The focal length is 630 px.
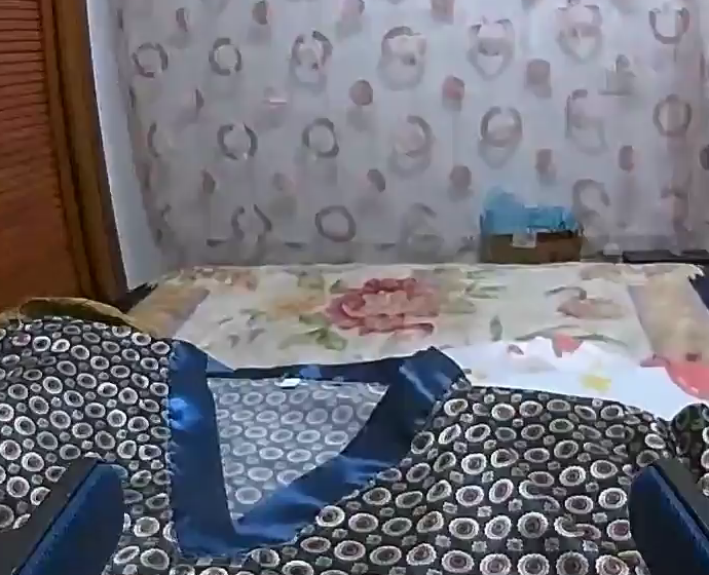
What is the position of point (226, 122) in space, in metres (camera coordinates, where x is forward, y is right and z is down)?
(2.228, -0.458, -0.587)

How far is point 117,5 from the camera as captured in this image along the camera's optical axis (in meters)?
2.15

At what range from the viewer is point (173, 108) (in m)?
2.25

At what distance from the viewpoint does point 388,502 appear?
1.147 ft

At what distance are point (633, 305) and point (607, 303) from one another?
0.182 ft

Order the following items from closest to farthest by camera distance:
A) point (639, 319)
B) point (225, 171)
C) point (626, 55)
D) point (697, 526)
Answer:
point (697, 526), point (639, 319), point (626, 55), point (225, 171)

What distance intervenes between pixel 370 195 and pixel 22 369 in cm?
182.1

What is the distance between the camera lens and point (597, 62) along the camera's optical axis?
75.38 inches

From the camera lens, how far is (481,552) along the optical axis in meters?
0.30

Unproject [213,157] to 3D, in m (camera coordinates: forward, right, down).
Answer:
(2.282, -0.514, -0.471)

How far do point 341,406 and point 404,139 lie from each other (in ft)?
5.80

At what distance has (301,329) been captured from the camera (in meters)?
1.30

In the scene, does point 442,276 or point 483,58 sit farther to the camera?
point 483,58

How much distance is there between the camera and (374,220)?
2237 millimetres

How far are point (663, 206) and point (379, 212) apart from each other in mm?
980

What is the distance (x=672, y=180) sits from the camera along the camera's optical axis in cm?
196.2

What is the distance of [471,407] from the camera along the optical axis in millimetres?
403

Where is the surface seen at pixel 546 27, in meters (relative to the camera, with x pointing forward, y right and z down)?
(1.925, 0.619, -0.852)

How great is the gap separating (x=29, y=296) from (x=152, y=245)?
1.21 m

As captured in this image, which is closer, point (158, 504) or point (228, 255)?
point (158, 504)

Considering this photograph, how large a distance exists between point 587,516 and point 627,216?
1939 millimetres

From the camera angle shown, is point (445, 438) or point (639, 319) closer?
point (445, 438)

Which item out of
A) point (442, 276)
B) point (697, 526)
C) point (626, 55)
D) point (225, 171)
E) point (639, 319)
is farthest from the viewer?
point (225, 171)
